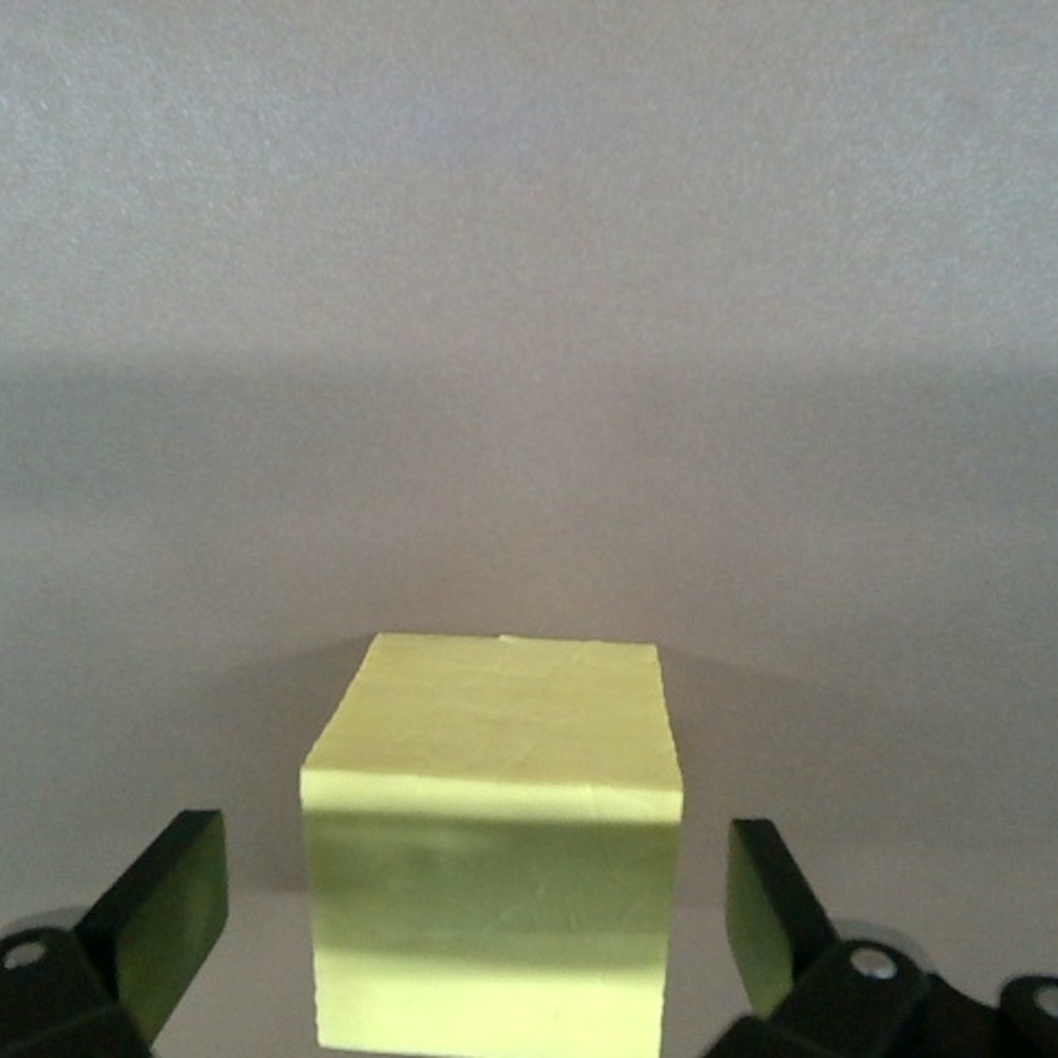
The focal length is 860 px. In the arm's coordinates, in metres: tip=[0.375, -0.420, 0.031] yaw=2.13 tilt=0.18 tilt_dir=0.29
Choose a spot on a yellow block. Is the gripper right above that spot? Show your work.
Yellow block: pixel (492, 838)
Spot straight below the gripper: (477, 861)
Error right in the picture ≈ 0.006 m
Error up in the picture ≈ 0.020 m
Picture right, in the arm's axes = (cos(yaw), sin(yaw)) = (cos(2.13), sin(2.13)) = (-0.531, 0.848)
Picture up, in the arm's axes = (-sin(yaw), cos(yaw)) = (-0.848, -0.531)
Move = error right * picture right + error up * picture up = 0.006 * (-0.531, 0.848) + 0.020 * (-0.848, -0.531) = (-0.020, -0.006) m
Target = tip + move = (0.375, -0.420) + (-0.020, -0.006) = (0.355, -0.426) m
Distance to move = sqrt((-0.020)^2 + (-0.006)^2) = 0.021 m
Lined up (within 0.02 m)? 0.021 >= 0.02, so no
